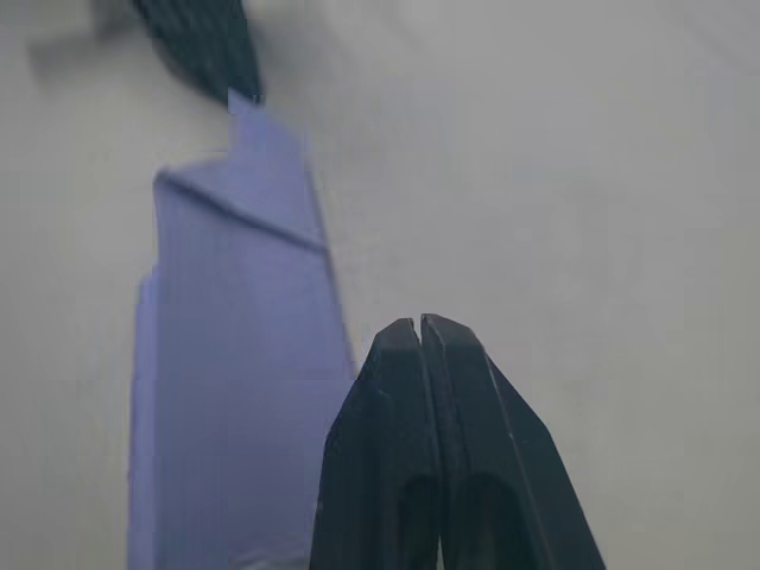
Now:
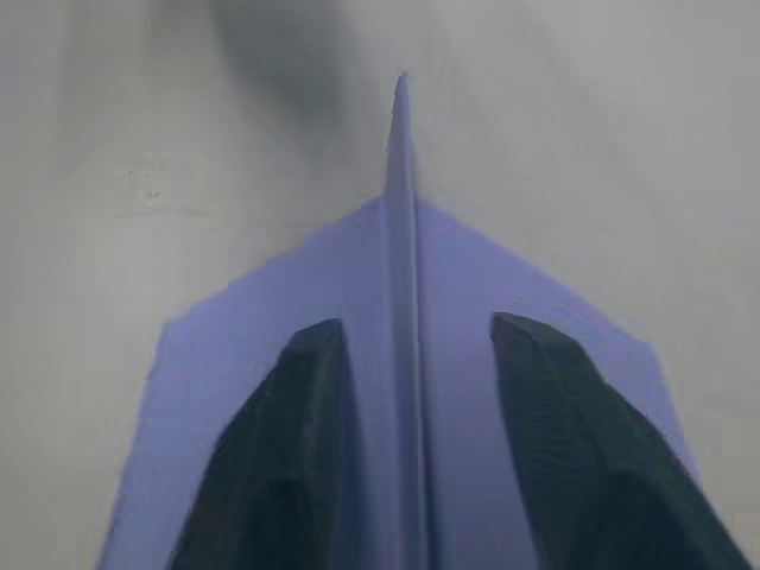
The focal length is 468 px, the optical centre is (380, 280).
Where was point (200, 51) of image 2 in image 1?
[137, 64]
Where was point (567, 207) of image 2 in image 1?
[459, 158]
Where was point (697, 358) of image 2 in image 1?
[568, 256]
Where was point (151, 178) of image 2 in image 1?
[112, 172]
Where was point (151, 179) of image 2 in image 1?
[112, 173]
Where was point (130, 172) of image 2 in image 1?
[92, 169]
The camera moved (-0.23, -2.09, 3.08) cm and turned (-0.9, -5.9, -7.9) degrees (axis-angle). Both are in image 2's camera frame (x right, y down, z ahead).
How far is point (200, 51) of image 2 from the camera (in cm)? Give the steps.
In image 1: (137, 64)
Lens distortion: small
With the camera's turn undone = (137, 64) rotated by (0.9, 5.9, 7.9) degrees = (224, 37)
Parallax in x = 224 - 200 = 24 px
Pixels from centre = 224 - 380 = -156 px
Depth = (focal length * move right - pixels from centre * move ahead) / parallax = (468 * (-0.23) - (-156) * 3.08) / 24 = (-107.64 - (-480.48)) / 24 = 372.84 / 24 = 15.5 cm
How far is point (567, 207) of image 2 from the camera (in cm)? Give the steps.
In image 1: (459, 158)
Lens distortion: small
With the camera's turn undone = (459, 158) rotated by (0.9, 5.9, 7.9) degrees = (527, 163)
Parallax in y = 163 - 207 = -44 px
Pixels from centre = 163 - 280 = -117 px
Depth = (focal length * move down - pixels from centre * move ahead) / parallax = (468 * (-2.09) - (-117) * 3.08) / (-44) = (-978.12 - (-360.36)) / (-44) = -617.76 / (-44) = 14.0 cm
